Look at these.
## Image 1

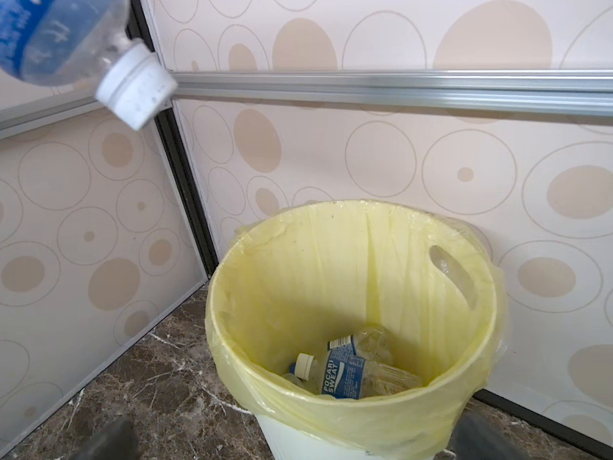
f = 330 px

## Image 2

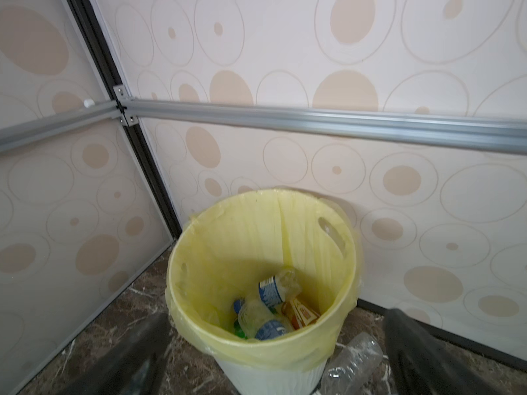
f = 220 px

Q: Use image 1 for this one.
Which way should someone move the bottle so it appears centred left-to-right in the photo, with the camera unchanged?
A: Right
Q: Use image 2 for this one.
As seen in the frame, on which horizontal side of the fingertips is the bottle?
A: Right
